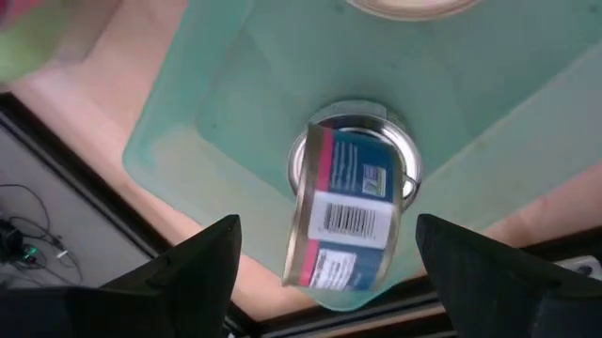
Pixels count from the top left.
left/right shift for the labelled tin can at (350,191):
13mm to the right.
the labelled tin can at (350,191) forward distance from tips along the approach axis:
41mm.
